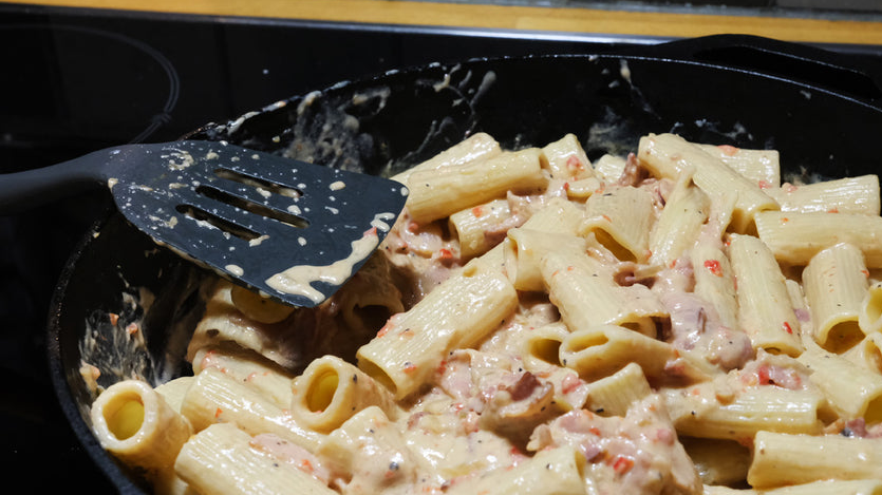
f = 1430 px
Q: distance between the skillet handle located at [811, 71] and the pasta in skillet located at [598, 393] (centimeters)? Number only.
16.6

